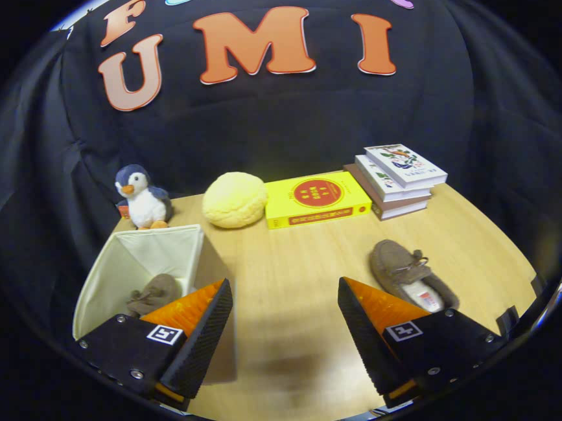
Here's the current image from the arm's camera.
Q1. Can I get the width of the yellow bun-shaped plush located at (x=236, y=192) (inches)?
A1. 5.8

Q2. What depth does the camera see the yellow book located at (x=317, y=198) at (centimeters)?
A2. 52.6

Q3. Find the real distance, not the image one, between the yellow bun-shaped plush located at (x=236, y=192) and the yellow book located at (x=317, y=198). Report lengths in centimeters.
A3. 20.0

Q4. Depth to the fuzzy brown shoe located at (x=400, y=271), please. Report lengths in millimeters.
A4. 270

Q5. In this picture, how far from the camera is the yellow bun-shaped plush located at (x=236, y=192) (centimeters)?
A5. 46.0

